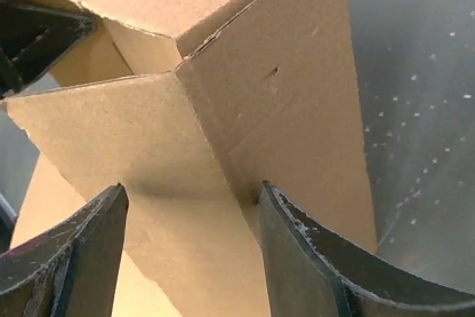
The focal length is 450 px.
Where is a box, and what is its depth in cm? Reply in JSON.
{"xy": [215, 69], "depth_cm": 12.3}
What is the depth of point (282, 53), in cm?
14.1
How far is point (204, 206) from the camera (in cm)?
15.8
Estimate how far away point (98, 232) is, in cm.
10.7
